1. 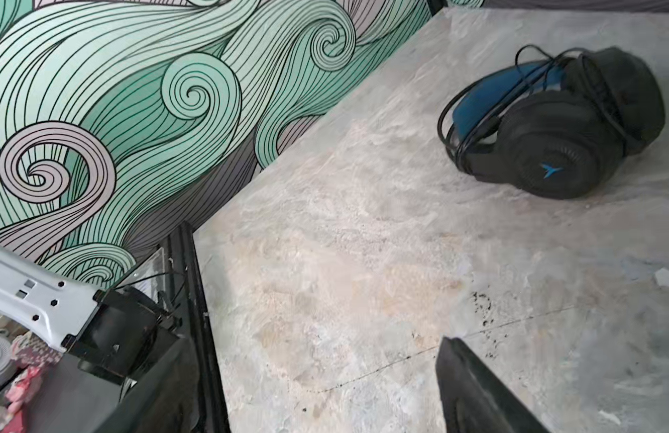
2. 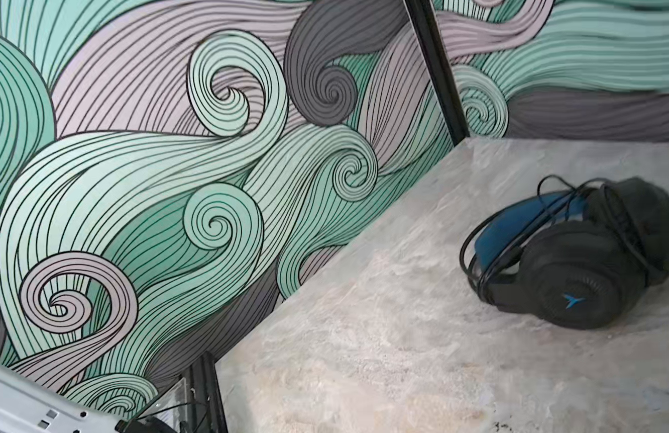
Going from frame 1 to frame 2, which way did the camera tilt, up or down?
Up
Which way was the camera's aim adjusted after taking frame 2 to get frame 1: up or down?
Down
